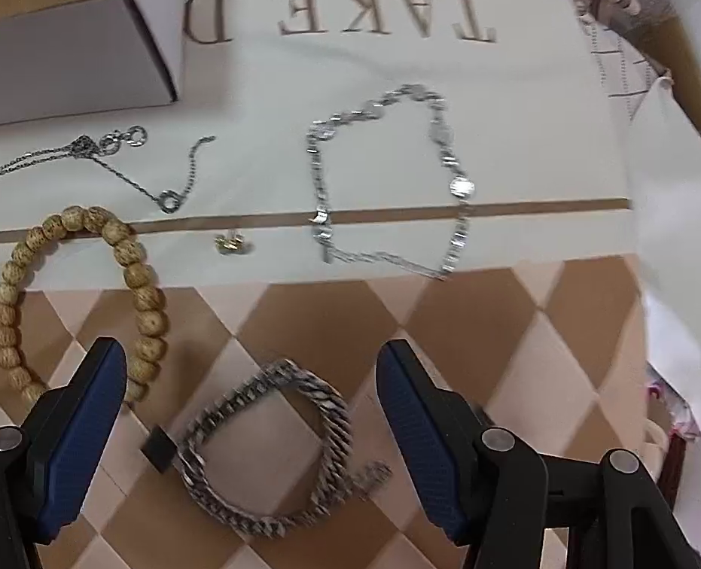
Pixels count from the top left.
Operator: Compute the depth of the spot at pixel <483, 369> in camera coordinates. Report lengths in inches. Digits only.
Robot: 6.9
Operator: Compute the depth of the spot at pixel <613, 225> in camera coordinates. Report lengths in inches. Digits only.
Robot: 7.4
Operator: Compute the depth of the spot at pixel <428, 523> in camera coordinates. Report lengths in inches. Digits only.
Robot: 6.7
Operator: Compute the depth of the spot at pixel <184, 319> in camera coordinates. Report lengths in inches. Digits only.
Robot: 6.2
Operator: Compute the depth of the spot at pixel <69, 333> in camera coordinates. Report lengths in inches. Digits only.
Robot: 5.9
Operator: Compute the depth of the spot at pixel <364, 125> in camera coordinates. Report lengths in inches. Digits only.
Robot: 6.6
